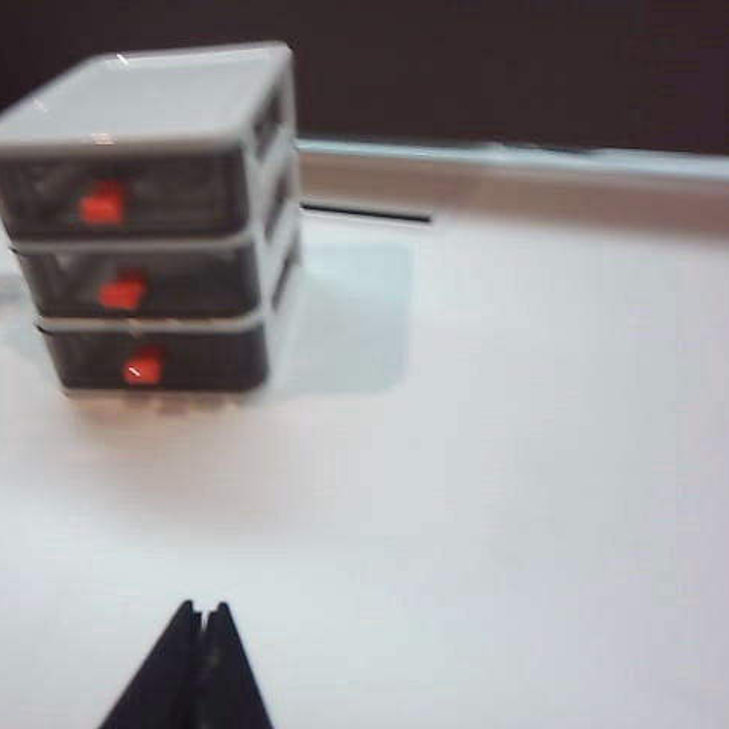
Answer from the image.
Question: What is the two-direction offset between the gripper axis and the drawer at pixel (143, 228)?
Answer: left: 2.3 inches, down: 1.5 inches

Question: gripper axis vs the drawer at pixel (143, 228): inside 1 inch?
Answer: no

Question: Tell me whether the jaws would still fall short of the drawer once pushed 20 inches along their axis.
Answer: no

